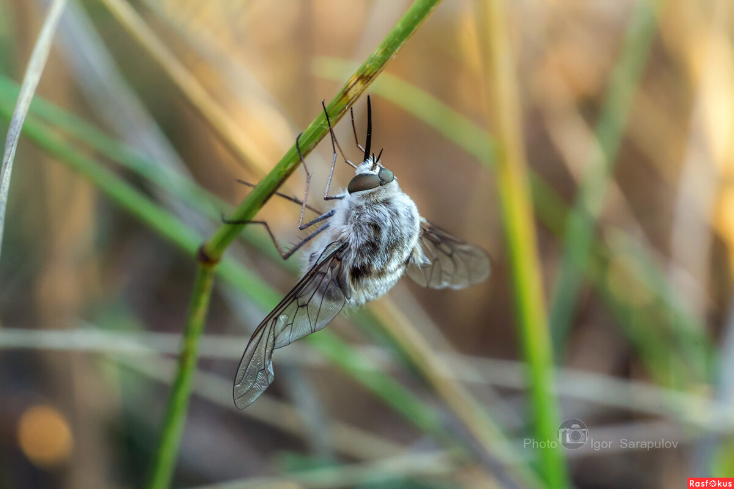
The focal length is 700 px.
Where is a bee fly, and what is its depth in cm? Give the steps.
Position in the image: (355, 261)
Endpoints: (233, 390), (416, 208)
Size in pixels = sqrt((416 - 233)**2 + (390 - 208)**2) = 258 px
Actual size ~ 1.2 cm
Depth = focal length * actual size / size in pixels = 700 * 1.2 / 258 = 3.3 cm
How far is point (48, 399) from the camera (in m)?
0.044
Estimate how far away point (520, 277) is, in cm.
3.4
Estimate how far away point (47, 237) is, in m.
0.045
